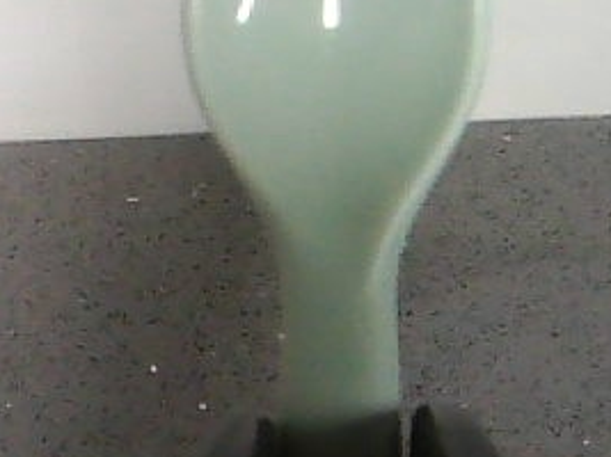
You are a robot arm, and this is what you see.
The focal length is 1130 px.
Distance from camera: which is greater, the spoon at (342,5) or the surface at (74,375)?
I think the surface at (74,375).
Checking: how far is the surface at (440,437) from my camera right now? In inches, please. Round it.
Close to 4 inches.
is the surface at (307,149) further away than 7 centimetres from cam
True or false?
true
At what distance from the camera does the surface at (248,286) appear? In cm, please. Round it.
I'd estimate 46 centimetres.
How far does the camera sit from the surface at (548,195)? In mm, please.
Approximately 494 millimetres.
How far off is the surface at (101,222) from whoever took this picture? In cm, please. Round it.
Its depth is about 48 centimetres.
